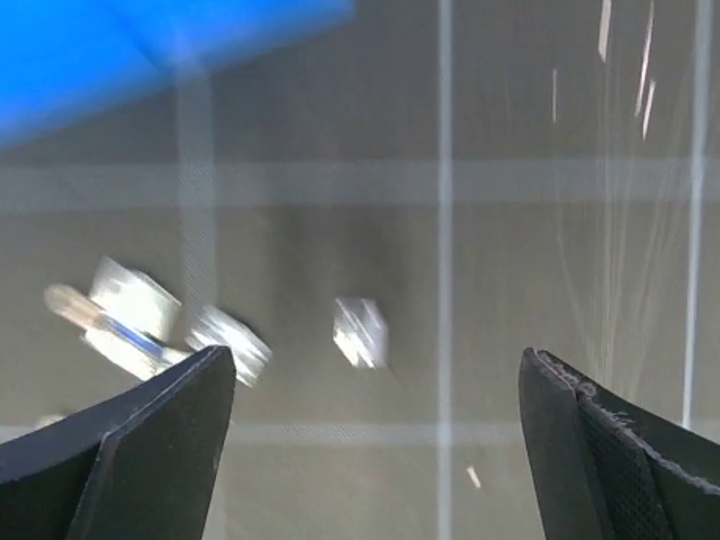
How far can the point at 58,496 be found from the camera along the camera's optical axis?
0.239ft

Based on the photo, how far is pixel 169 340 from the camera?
27.0cm

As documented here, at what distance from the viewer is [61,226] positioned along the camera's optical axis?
27.1cm

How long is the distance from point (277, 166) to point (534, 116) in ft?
0.360

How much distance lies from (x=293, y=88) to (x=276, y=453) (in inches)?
6.21

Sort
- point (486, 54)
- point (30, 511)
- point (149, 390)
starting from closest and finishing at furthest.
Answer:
point (30, 511) → point (149, 390) → point (486, 54)

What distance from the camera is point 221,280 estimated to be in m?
0.268

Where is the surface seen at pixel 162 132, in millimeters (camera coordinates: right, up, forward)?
(-84, 58, 266)

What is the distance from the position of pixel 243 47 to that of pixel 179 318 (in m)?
0.118

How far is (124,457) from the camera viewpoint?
9.0cm

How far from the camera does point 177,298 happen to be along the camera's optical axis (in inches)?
10.59

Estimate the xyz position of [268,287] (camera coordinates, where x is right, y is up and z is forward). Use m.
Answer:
(-0.039, -0.008, 0.266)

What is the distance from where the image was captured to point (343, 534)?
0.270 meters

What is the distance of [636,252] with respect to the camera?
0.835 ft

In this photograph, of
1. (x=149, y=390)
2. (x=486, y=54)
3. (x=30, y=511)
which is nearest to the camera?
(x=30, y=511)

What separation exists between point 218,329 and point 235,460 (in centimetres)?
6.0

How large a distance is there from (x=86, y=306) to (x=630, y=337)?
0.774 feet

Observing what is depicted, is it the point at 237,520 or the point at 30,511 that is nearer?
the point at 30,511

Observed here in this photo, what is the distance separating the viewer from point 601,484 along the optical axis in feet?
0.298

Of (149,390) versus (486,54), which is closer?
(149,390)

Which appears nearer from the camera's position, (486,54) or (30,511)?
(30,511)

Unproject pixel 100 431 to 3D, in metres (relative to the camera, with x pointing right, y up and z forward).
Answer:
(-0.039, -0.024, 0.092)

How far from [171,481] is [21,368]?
0.670 ft
